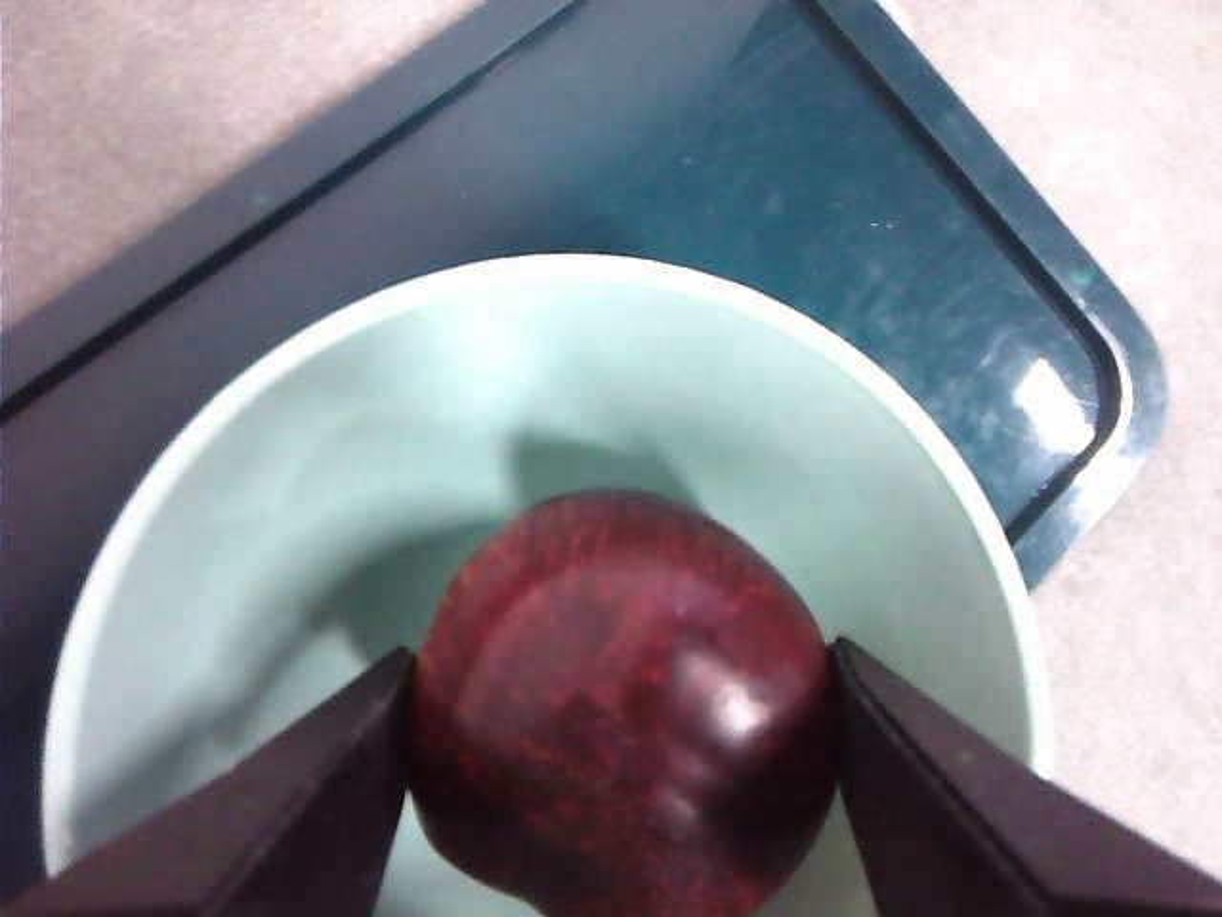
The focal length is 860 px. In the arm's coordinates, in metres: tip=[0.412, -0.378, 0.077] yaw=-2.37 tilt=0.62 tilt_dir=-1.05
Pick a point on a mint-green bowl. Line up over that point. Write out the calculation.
Mint-green bowl: pixel (573, 363)
Spot straight below the gripper: (632, 667)
Offset right in the image ≈ -0.008 m
Offset up in the image ≈ 0.048 m
Image right, in the arm's axes = (cos(yaw), sin(yaw)) = (cos(-2.37), sin(-2.37)) = (-0.717, -0.697)
Image up, in the arm's axes = (-sin(yaw), cos(yaw)) = (0.697, -0.717)
Move = offset right × image right + offset up × image up = -0.008 × (-0.717, -0.697) + 0.048 × (0.697, -0.717) = (0.039, -0.029) m
Goal = tip + move = (0.412, -0.378) + (0.039, -0.029) = (0.451, -0.407) m
Distance to move = √(0.039² + (-0.029)²) = 0.049 m
Lined up already (within 0.02 m)? 0.049 ≥ 0.02, so no
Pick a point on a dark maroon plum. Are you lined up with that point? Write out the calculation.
Dark maroon plum: pixel (621, 705)
Spot straight below the gripper: (632, 667)
Offset right in the image ≈ -0.006 m
Offset up in the image ≈ -0.004 m
Image right, in the arm's axes = (cos(yaw), sin(yaw)) = (cos(-2.37), sin(-2.37)) = (-0.717, -0.697)
Image up, in the arm's axes = (-sin(yaw), cos(yaw)) = (0.697, -0.717)
Move = offset right × image right + offset up × image up = -0.006 × (-0.717, -0.697) + (-0.004) × (0.697, -0.717) = (0.002, 0.007) m
Goal = tip + move = (0.412, -0.378) + (0.002, 0.007) = (0.414, -0.371) m
Distance to move = √(0.002² + 0.007²) = 0.007 m
Lined up (within 0.02 m)? 0.007 < 0.02, so yes
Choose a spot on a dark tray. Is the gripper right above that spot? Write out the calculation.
Dark tray: pixel (766, 155)
Spot straight below the gripper: (632, 667)
Offset right in the image ≈ 0.036 m
Offset up in the image ≈ 0.107 m
Image right, in the arm's axes = (cos(yaw), sin(yaw)) = (cos(-2.37), sin(-2.37)) = (-0.717, -0.697)
Image up, in the arm's axes = (-sin(yaw), cos(yaw)) = (0.697, -0.717)
Move = offset right × image right + offset up × image up = 0.036 × (-0.717, -0.697) + 0.107 × (0.697, -0.717) = (0.049, -0.102) m
Goal = tip + move = (0.412, -0.378) + (0.049, -0.102) = (0.461, -0.480) m
Distance to move = √(0.049² + (-0.102)²) = 0.113 m
Lined up (within 0.02 m)? 0.113 ≥ 0.02, so no
